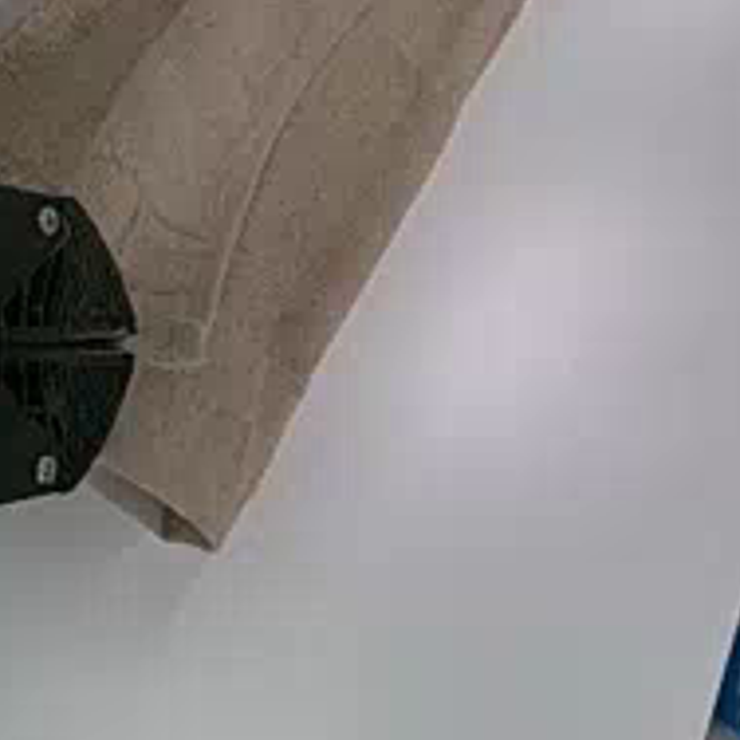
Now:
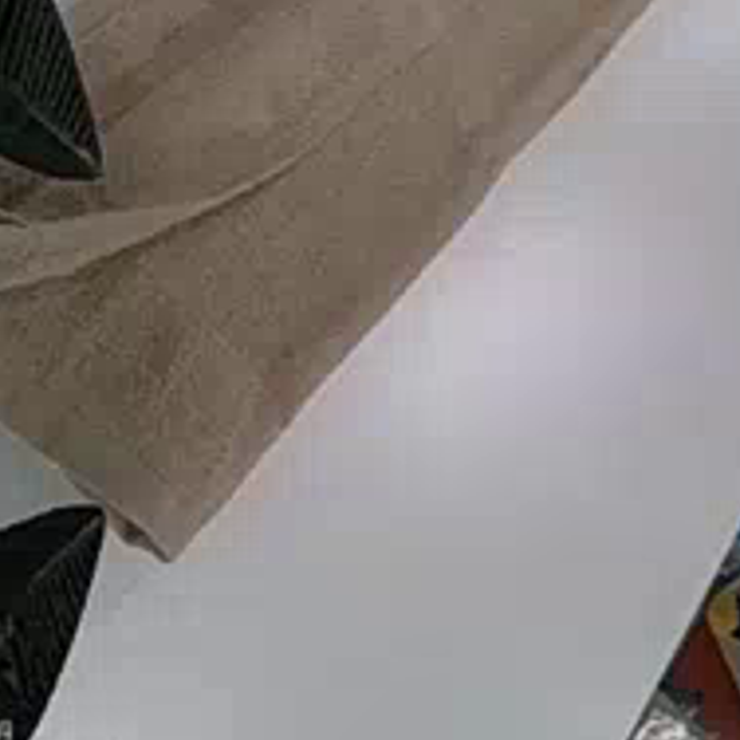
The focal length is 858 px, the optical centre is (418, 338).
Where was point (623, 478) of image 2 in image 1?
[652, 406]
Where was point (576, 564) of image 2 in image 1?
[622, 504]
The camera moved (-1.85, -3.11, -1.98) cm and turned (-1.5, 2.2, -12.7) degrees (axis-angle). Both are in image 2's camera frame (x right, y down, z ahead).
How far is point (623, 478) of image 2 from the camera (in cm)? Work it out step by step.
Match in image 1: (652, 406)
Lens distortion: small
Without the rotation = (652, 406) rotated by (1.5, -2.2, 12.7) degrees = (599, 429)
Disparity in y = 429 − 478 = -49 px
Pixels from centre = 429 − 338 = 91 px
Depth = (focal length × move down − pixels from centre × move ahead) / disparity = (858 × (-3.11) − 91 × (-1.98)) / (-49) = (-2668.38 − (-180.18)) / (-49) = -2488.2 / (-49) = 50.8 cm
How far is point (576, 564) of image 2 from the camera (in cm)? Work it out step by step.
Match in image 1: (622, 504)
Lens distortion: small
Without the rotation = (622, 504) rotated by (1.5, -2.2, 12.7) degrees = (548, 516)
Disparity in y = 516 − 564 = -48 px
Pixels from centre = 516 − 338 = 178 px
Depth = (focal length × move down − pixels from centre × move ahead) / disparity = (858 × (-3.11) − 178 × (-1.98)) / (-48) = (-2668.38 − (-352.44)) / (-48) = -2315.94 / (-48) = 48.2 cm
